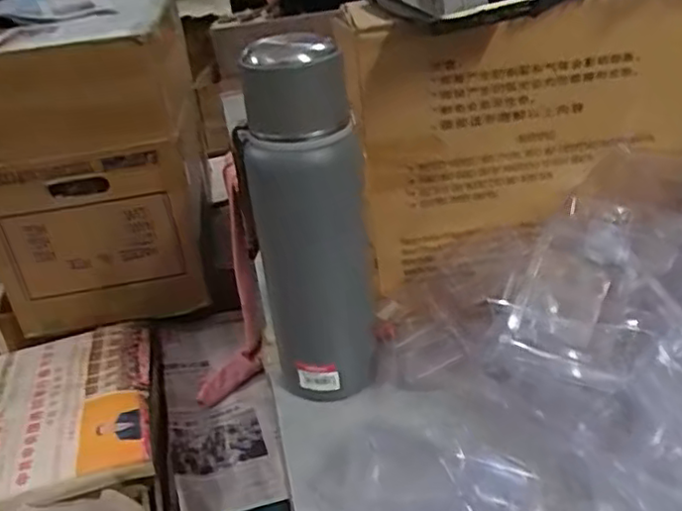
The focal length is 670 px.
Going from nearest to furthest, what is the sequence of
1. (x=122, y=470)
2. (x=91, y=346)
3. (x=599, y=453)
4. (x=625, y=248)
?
(x=599, y=453), (x=625, y=248), (x=122, y=470), (x=91, y=346)

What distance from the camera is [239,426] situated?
1.05 metres

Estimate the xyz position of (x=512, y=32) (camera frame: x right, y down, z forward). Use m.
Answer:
(0.127, -0.165, 0.492)

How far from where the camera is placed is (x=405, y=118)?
0.53 metres

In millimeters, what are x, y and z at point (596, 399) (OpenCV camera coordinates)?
(173, 98, 452)

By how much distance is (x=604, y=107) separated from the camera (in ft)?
1.77

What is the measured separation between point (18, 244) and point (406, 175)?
82.1 cm

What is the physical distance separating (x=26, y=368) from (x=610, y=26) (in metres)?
1.00

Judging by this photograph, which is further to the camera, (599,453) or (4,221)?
(4,221)

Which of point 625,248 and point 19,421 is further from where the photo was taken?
point 19,421

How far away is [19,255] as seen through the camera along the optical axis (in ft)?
3.72

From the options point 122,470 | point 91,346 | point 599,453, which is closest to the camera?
point 599,453

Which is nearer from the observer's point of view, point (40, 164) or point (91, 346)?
point (40, 164)

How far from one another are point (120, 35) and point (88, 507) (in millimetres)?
705

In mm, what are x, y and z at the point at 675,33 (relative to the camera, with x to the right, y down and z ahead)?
(253, -169, 505)

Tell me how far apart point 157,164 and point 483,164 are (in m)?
0.69

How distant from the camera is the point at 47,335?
120.9 centimetres

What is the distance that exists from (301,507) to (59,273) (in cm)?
84.9

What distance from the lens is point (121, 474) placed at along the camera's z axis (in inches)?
36.14

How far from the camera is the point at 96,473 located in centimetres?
91.0

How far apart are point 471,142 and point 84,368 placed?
0.80 m

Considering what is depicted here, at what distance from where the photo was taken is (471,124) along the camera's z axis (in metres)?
0.53

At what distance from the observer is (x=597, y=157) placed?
556 millimetres
